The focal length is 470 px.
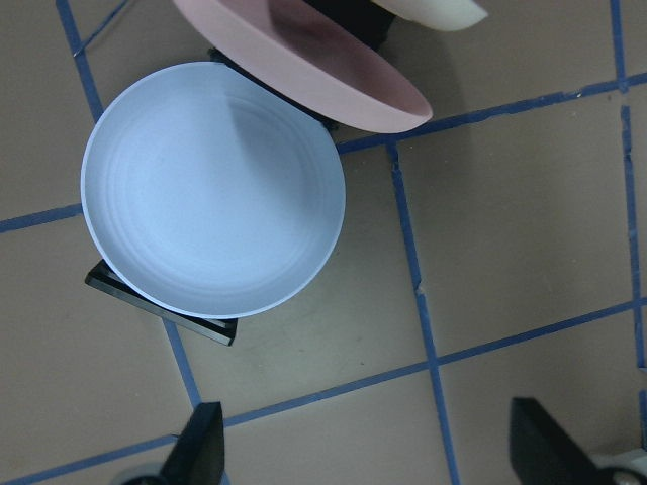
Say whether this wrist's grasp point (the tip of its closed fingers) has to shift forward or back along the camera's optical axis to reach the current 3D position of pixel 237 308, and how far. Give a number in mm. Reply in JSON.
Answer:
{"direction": "forward", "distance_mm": 219}

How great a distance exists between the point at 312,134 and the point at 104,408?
0.324 m

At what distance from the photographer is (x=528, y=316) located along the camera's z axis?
49.9cm

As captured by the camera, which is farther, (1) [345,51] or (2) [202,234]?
(2) [202,234]

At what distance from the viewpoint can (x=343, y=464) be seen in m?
0.501

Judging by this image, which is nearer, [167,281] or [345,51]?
[345,51]

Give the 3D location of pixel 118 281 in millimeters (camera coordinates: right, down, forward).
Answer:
(-163, 29, 370)

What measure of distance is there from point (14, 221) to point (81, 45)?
15.8 cm

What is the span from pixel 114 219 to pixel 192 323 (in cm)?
10.2

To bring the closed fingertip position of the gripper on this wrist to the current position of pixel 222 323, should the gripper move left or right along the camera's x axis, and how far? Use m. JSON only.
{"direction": "left", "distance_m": 0.097}

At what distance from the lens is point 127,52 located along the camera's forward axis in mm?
386

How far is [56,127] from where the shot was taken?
1.278ft

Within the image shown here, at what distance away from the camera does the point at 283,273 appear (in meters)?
0.395

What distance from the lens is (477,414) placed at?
0.515 m

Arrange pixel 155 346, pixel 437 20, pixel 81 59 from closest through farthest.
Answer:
1. pixel 437 20
2. pixel 81 59
3. pixel 155 346

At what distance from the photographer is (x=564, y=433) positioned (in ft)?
0.402

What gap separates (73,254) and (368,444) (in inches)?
13.72

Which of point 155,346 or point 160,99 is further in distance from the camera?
point 155,346

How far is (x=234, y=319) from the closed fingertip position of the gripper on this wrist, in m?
0.244

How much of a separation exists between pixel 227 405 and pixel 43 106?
31.6cm

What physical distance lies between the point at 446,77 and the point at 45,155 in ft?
1.169

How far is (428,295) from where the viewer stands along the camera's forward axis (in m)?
0.475

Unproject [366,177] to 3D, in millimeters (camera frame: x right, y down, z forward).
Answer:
(38, -63, 441)

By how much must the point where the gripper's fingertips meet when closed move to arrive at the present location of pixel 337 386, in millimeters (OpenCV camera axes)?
(-1, 88, 320)

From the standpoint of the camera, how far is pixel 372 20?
39.5 centimetres

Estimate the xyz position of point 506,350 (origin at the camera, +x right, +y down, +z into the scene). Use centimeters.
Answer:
(19.4, 11.4, 50.4)

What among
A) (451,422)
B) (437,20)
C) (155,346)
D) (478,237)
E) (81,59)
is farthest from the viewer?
(451,422)
